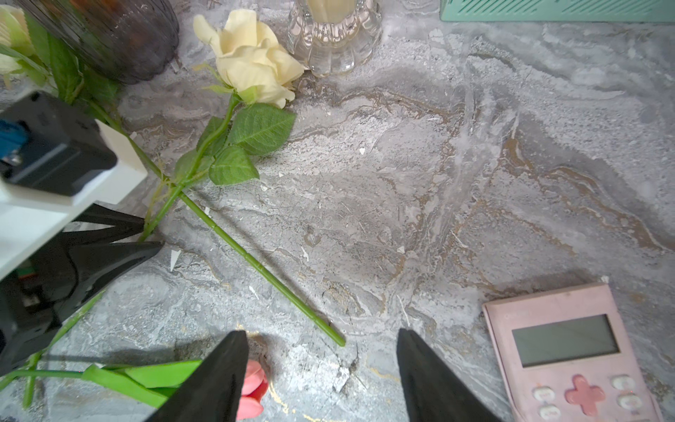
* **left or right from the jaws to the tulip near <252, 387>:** left
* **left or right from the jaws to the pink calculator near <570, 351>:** right
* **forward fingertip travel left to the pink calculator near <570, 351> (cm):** 4
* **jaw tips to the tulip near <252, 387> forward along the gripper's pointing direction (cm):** 3
